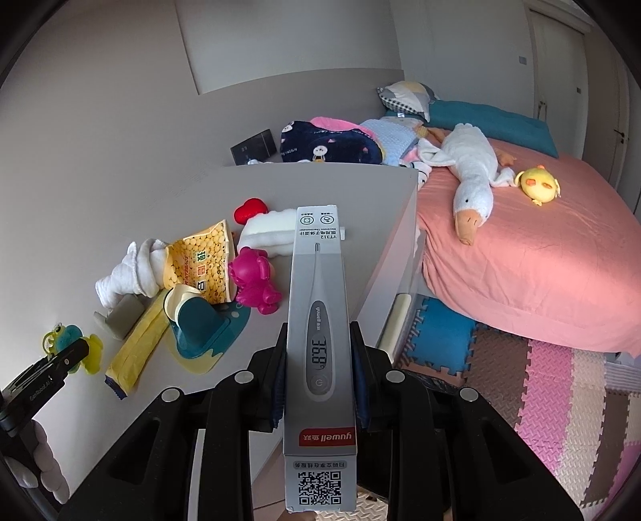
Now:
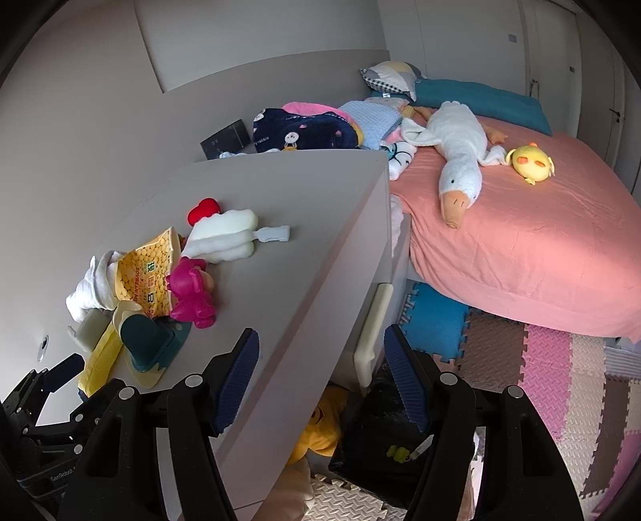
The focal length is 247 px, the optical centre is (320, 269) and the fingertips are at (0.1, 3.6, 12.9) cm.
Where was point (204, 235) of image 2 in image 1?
[261, 229]
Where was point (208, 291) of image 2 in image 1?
[271, 281]
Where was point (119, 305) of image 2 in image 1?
[176, 288]
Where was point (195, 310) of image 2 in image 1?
[263, 296]
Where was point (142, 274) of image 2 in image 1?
[191, 263]
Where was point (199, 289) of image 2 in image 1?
[266, 277]
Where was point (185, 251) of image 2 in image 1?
[243, 243]
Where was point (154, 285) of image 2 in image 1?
[205, 274]
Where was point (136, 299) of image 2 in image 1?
[187, 285]
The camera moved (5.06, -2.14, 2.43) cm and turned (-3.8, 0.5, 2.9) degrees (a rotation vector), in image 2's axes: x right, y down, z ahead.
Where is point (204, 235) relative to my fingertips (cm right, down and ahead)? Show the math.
Match in image 1: (261, 229)
Lens distortion: too large to triangulate
Depth ≈ 23.2 cm
Right of the camera ≈ -11.9 cm
Down from the camera ≈ -3.5 cm
From the fingertips = (right, down, depth) - fingertips = (-11.9, -3.5, 23.2) - (0.1, 3.6, 12.9) = (-12.0, -7.1, 10.3) cm
Between the fingers? no
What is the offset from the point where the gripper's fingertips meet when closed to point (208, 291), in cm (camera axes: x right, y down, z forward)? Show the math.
Match in image 1: (271, 281)
Lens distortion: too large to triangulate
Depth ≈ 19.8 cm
Right of the camera ≈ -9.7 cm
Down from the camera ≈ 1.9 cm
From the fingertips = (right, down, depth) - fingertips = (-9.7, 1.9, 19.8) - (0.1, 3.6, 12.9) = (-9.8, -1.7, 6.9) cm
Between the fingers? no
